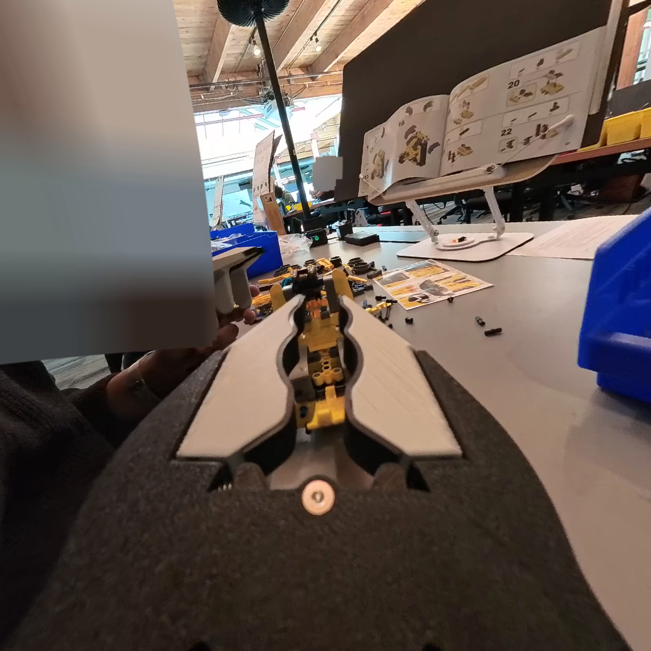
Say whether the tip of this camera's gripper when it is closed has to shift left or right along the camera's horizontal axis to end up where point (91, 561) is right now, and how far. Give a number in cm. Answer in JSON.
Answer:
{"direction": "left", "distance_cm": 4.0}

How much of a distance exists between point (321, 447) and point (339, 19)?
699.8 centimetres

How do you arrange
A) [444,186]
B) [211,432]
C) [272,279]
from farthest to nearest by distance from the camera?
[272,279] > [444,186] > [211,432]

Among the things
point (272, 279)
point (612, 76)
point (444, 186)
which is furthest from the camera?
point (272, 279)

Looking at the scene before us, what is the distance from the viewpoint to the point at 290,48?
466.5cm

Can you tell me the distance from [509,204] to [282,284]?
7.832 feet

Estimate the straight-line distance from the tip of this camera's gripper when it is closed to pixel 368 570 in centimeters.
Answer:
12.2

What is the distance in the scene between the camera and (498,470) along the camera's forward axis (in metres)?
0.06

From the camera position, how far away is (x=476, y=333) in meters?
0.29

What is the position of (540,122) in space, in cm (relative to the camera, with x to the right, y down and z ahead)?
(28.3, -26.6, 35.9)

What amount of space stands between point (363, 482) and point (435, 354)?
153 millimetres

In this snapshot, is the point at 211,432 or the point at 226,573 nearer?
the point at 226,573

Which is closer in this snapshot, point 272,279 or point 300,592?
point 300,592

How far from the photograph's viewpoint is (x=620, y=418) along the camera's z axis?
0.577 feet

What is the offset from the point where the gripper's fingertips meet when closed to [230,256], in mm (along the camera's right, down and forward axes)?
(-98, -56, 129)

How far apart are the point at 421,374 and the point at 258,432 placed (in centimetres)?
5.2

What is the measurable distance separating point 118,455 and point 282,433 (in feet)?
0.12

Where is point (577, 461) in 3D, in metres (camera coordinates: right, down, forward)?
(0.147, 0.079, 0.159)

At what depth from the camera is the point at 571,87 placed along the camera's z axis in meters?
0.34

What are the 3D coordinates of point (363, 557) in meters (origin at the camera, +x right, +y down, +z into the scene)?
(0.006, 0.038, 0.045)

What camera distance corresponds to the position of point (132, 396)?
13.52 inches

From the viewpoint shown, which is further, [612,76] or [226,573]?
[612,76]

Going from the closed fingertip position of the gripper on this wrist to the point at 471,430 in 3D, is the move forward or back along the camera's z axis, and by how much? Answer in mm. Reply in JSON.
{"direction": "back", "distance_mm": 83}

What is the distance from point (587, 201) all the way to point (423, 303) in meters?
4.11

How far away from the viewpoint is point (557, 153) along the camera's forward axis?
14.06 inches

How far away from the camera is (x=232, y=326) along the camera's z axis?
337mm

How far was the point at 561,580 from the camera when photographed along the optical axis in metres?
0.04
